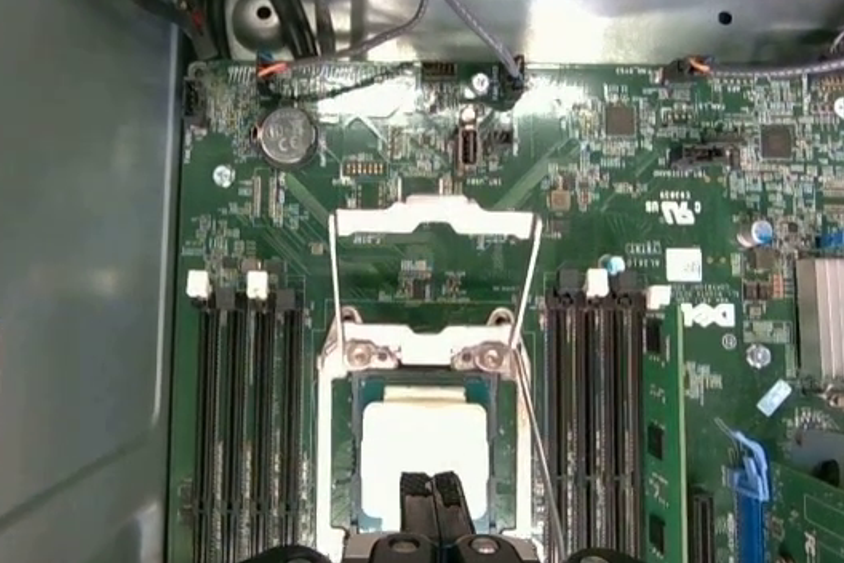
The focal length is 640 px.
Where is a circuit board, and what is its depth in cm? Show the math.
Pixel: (616, 218)
Edge pixels: (176, 325), (832, 340)
Span in pixels = sqrt((832 - 176)**2 + (340 - 325)**2) = 656 px
True span ~ 23.0 cm
Depth = focal length * true span / span in pixels = 640 * 23.0 / 656 = 22.4 cm
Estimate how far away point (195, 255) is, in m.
0.23
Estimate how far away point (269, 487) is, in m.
0.22
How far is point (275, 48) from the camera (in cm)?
25.4
